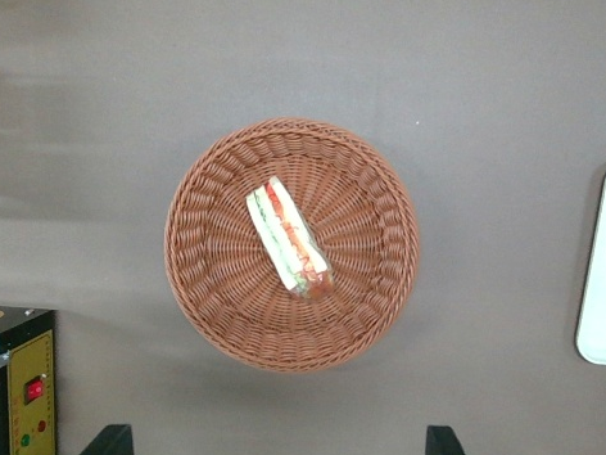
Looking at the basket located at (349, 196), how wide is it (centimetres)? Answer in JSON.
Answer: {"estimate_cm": 29.3}
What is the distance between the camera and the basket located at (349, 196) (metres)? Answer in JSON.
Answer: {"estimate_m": 0.607}
